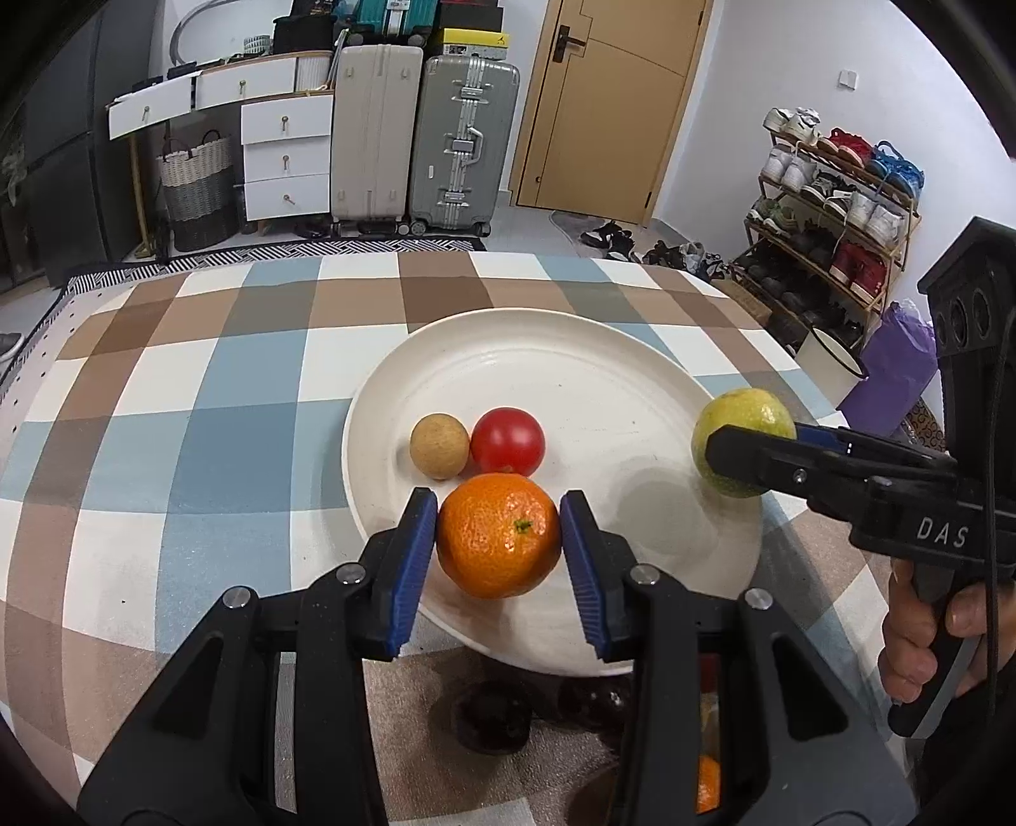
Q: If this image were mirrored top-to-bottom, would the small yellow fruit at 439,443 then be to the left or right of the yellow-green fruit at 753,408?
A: Left
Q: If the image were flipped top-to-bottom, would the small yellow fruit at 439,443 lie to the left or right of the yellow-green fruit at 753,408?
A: Left
